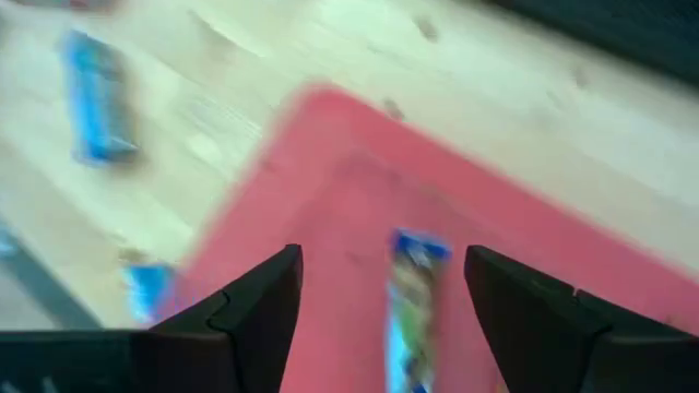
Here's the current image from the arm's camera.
What is the depth value of the spot at pixel x=27, y=176 (metres)?
approx. 0.318m
Please verify whether the lens is less than 0.51m from the spot at pixel x=382, y=286.
yes
The spot at pixel x=215, y=253 is how far from the camera (metres)?
approx. 0.260m
How much extra distance from the camera does the spot at pixel x=232, y=102 have compared with the spot at pixel x=48, y=366 (metres)?
approx. 0.249m
How much is the distance from the spot at pixel x=382, y=286 to the spot at pixel x=27, y=176 (metres)?
approx. 0.336m
For this image, determine the depth of the spot at pixel x=145, y=281. Measure in metres.
approx. 0.243m
